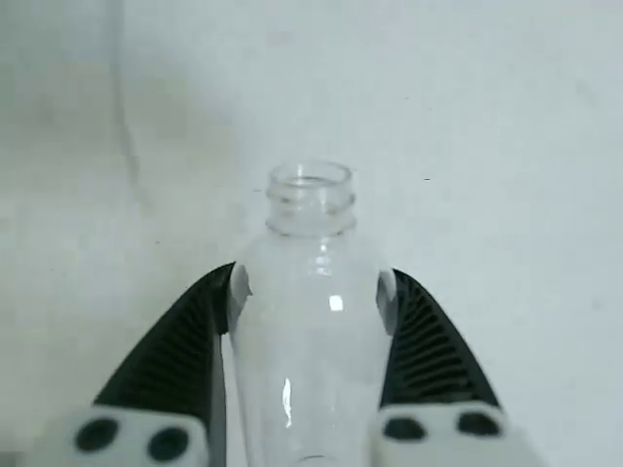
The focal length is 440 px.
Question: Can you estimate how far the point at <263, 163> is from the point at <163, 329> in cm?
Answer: 10.8 centimeters.

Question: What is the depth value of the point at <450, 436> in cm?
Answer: 7.3 centimeters.

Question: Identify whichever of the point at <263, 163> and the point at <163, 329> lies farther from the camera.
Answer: The point at <263, 163>.

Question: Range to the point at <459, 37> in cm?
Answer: 18.9 centimeters.

